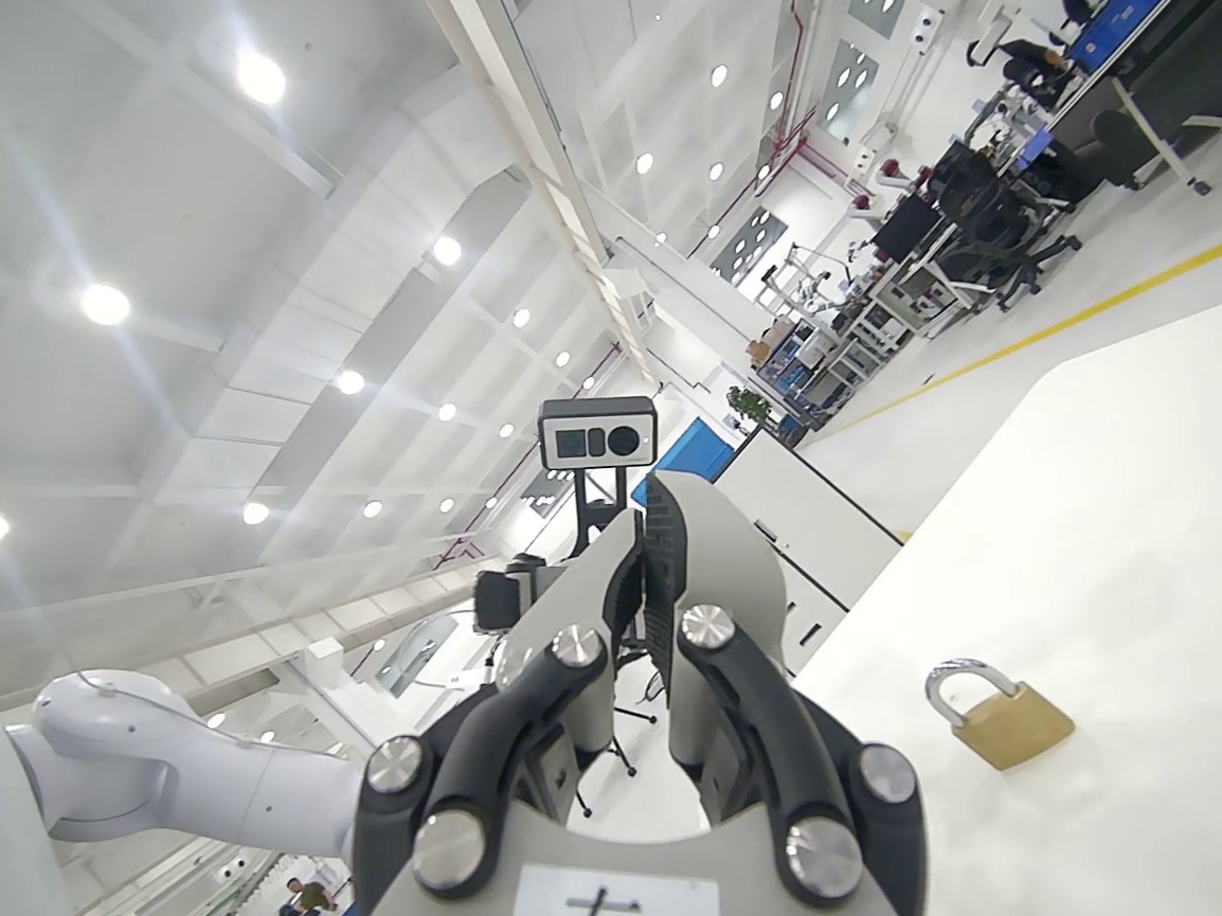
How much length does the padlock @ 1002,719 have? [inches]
around 2.4 inches
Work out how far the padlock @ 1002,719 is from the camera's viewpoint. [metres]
around 0.239 metres
